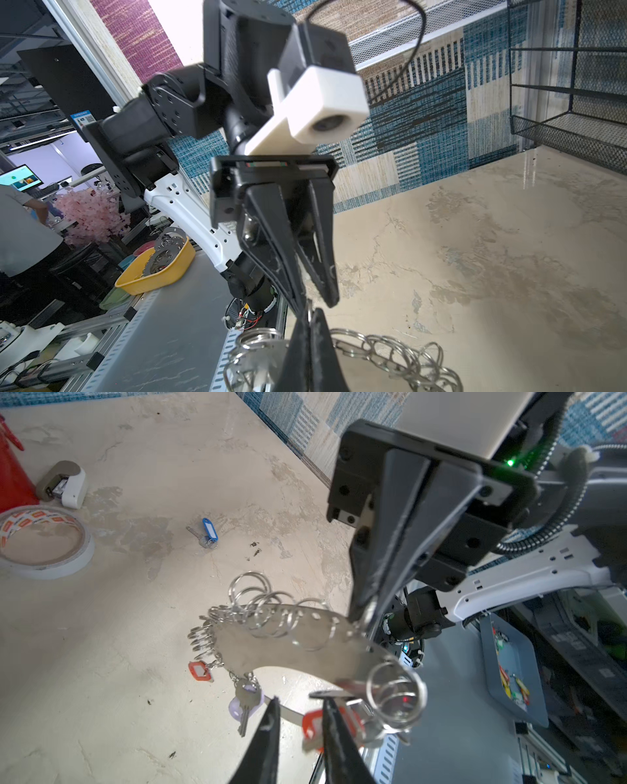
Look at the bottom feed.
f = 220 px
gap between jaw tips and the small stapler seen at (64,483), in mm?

Approx. 446 millimeters.

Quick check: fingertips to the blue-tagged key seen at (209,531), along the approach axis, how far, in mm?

Approx. 346 millimeters.

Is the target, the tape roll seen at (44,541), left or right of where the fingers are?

Left.

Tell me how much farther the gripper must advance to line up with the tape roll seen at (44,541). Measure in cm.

Approx. 22.9 centimeters.

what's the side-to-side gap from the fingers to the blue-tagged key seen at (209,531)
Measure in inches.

Left 6.5 inches.

